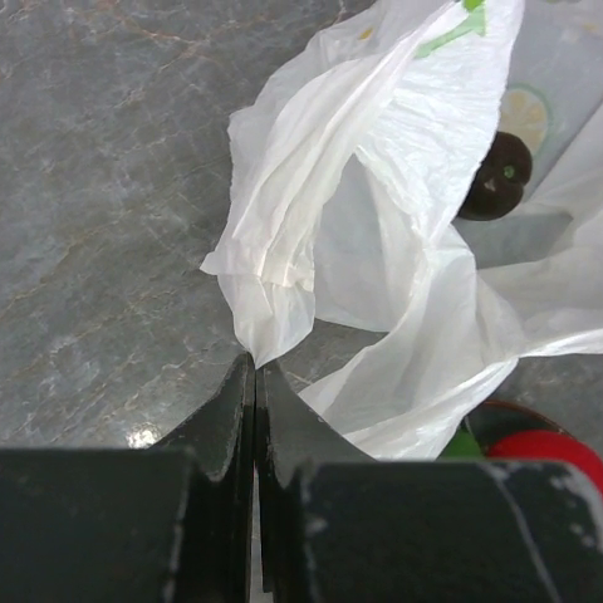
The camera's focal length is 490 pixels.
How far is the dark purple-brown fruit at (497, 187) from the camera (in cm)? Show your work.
Real span ≈ 6.0 cm
Opposite edges: (483, 220), (519, 139)
Apparent span = sqrt((519 - 483)^2 + (220 - 139)^2) = 89 px
Distance = focal length * real span / apparent span = 490 * 6.0 / 89 = 33.0 cm
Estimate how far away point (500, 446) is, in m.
0.320
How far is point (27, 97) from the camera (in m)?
0.369
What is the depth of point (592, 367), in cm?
38.6
